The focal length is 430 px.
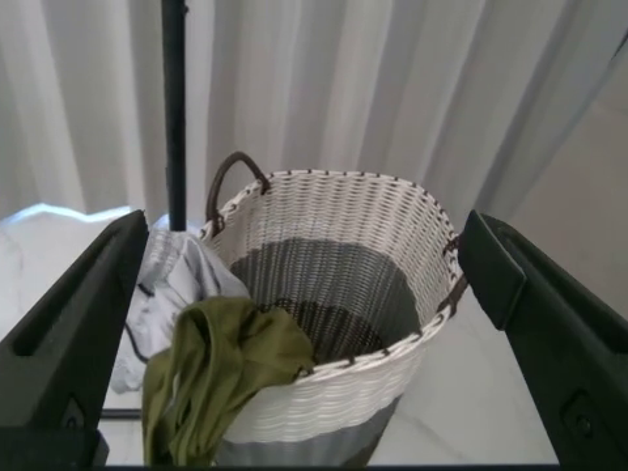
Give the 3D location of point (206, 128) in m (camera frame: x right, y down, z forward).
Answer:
(-0.280, -0.275, 1.069)

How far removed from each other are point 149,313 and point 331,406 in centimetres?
21.3

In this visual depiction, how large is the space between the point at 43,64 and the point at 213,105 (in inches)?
16.56

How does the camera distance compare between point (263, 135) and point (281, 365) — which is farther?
point (263, 135)

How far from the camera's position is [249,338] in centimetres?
37.4

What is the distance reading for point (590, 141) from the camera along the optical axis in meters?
1.05

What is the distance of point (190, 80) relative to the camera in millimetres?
1013

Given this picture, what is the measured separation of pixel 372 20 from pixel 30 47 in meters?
0.81

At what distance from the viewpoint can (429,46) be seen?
1056 millimetres

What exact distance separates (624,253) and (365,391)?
2.566 ft

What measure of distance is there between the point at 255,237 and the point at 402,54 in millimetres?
636

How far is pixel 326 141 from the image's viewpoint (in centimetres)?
120.4

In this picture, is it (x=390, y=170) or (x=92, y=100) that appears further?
(x=390, y=170)

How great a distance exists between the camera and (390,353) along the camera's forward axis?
41.9cm

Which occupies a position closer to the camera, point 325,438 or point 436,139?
point 325,438

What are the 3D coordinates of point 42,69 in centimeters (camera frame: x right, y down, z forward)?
(-66.4, -40.6, 96.8)

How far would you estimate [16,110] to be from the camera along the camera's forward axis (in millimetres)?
1025

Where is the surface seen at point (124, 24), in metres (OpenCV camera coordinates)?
(-0.428, -0.480, 0.916)

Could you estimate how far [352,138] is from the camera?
1.18 metres

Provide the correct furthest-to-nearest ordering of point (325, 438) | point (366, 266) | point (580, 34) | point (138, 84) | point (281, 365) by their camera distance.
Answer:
1. point (580, 34)
2. point (138, 84)
3. point (366, 266)
4. point (325, 438)
5. point (281, 365)

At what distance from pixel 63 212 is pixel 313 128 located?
2.546 feet

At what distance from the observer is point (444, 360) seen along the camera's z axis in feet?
3.43

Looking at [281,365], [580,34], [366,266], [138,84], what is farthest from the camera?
[580,34]
